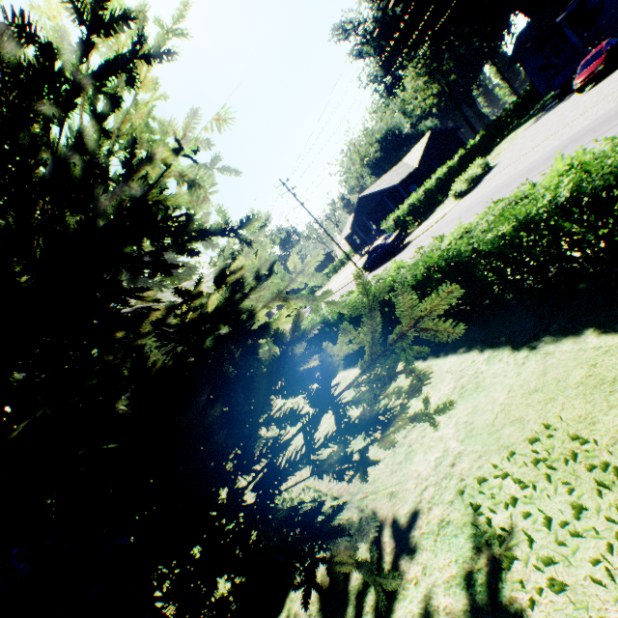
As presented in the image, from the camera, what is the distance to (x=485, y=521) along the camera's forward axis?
315cm

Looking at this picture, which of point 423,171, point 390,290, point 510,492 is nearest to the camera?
point 510,492

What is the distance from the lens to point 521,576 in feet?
8.69

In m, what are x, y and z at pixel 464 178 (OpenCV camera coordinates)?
(11.72, -9.83, 23.22)

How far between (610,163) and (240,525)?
6164 millimetres

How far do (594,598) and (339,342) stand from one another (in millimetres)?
2600

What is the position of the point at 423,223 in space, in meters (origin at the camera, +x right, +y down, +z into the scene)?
(10.13, -7.57, 27.36)

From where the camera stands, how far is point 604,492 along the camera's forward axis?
2.70 metres

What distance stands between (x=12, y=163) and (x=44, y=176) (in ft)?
0.79

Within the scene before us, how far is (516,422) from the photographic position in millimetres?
3928

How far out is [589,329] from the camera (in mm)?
4258

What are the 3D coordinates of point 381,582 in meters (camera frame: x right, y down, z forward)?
(0.79, 2.95, 3.33)

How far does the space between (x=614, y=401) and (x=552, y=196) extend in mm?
2833

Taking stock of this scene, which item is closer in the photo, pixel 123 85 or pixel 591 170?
pixel 123 85

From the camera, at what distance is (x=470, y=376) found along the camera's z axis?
5.34 metres

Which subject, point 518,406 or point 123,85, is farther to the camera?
point 518,406

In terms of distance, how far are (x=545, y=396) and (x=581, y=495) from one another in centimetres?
137

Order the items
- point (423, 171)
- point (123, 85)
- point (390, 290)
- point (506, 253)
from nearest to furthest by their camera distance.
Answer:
point (123, 85), point (506, 253), point (390, 290), point (423, 171)

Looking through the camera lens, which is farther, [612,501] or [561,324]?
[561,324]

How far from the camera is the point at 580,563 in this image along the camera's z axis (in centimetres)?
245

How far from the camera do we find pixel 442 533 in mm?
3467

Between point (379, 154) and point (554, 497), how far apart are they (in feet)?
247

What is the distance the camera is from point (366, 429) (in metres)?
2.45
